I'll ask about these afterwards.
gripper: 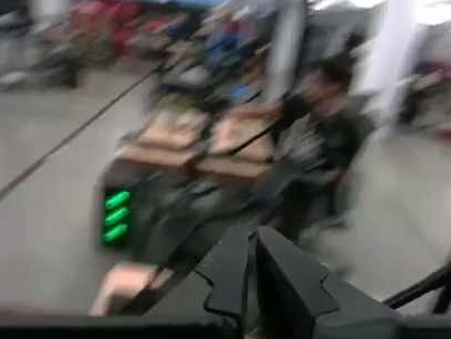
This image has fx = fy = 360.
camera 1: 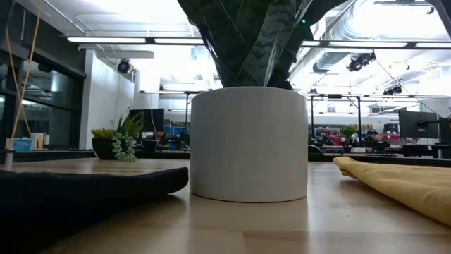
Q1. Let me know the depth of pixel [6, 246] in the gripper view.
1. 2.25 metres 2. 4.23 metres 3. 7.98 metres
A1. 1

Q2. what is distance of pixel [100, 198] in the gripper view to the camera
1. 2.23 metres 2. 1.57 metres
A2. 1

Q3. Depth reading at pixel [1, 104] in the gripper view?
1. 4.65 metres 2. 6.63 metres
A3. 1

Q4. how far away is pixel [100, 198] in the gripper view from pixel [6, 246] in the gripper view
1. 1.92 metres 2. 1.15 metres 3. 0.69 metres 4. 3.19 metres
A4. 3

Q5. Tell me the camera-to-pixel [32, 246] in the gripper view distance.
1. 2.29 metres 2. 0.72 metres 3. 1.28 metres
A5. 1

